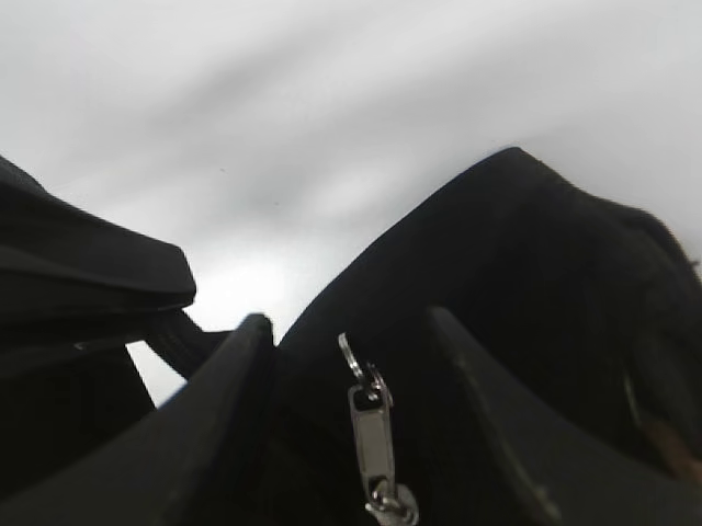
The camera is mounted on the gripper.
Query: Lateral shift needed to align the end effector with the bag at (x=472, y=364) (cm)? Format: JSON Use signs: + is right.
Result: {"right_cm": 2.1}
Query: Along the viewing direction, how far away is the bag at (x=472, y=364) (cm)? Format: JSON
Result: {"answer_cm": 9.3}
